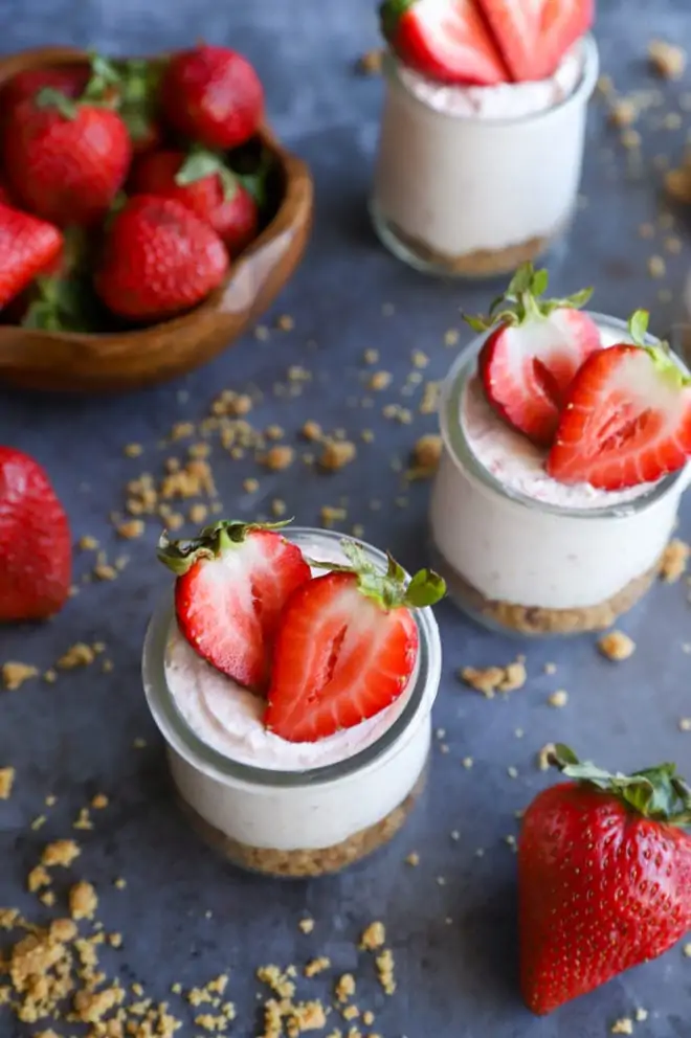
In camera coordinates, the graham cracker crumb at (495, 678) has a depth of 565mm.
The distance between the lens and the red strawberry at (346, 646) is 481mm.
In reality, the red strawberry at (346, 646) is 33mm wide.
